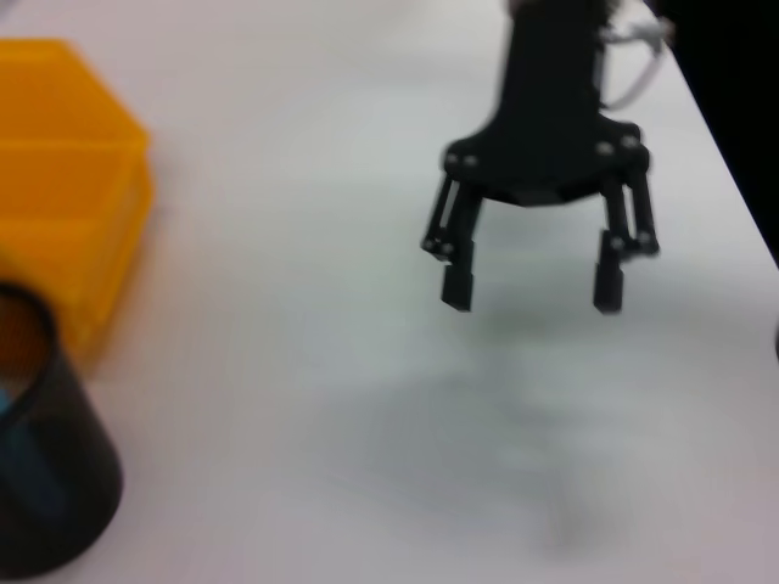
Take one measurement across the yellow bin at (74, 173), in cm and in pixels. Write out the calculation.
True size ≈ 16.6 cm
Edge pixels: (76, 54), (76, 351)
Apparent size = 351 − 54 = 297 px
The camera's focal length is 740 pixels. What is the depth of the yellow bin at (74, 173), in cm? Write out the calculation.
Distance = focal length × true size / apparent size = 740 × 16.6 / 297 = 41.4 cm
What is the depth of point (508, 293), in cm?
43.9
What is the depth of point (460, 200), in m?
0.320
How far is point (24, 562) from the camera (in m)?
0.319
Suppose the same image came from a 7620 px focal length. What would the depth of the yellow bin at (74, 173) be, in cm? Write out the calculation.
Distance = focal length × true size / apparent size = 7620 × 16.6 / 297 = 425.9 cm
